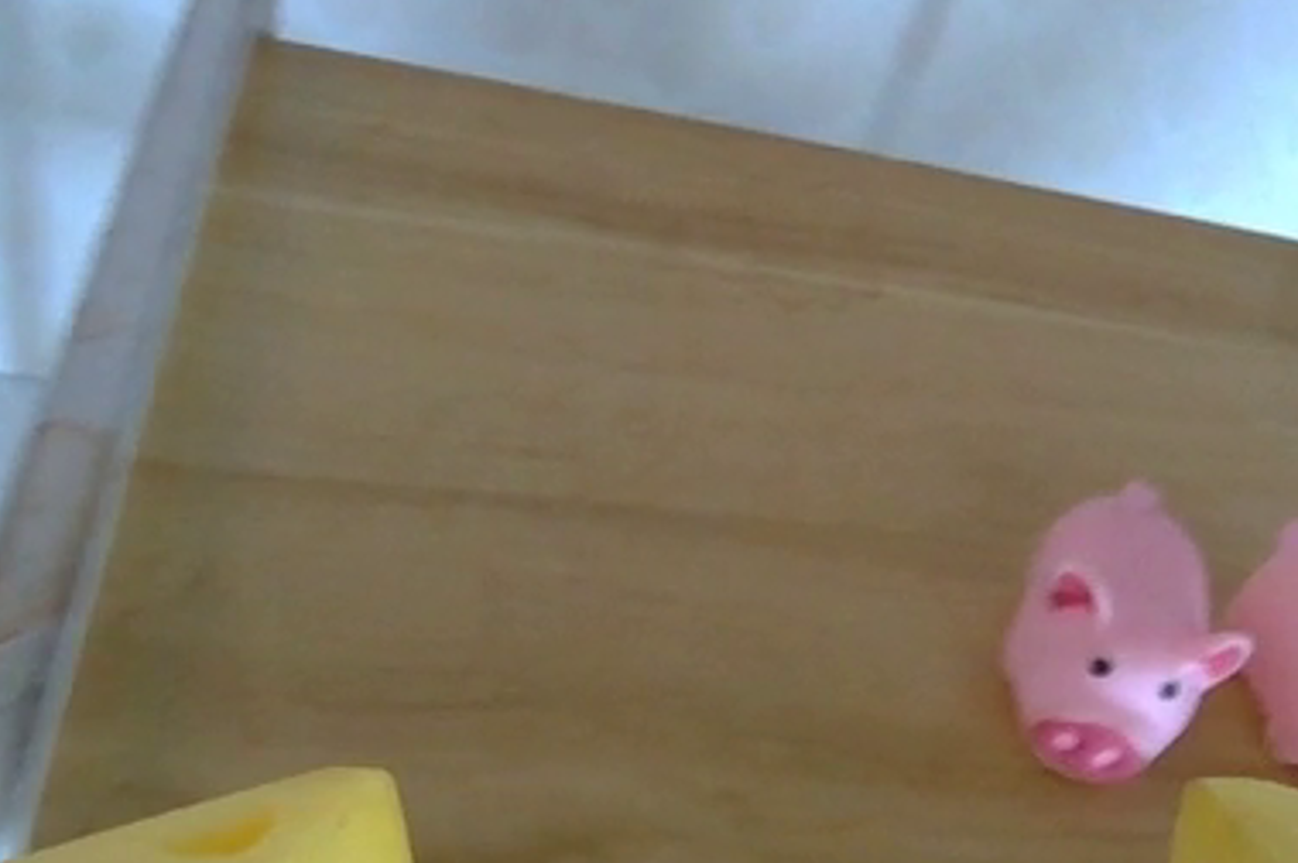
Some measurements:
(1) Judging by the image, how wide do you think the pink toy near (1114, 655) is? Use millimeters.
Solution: 36 millimetres
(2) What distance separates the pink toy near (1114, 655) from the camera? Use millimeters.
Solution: 201 millimetres
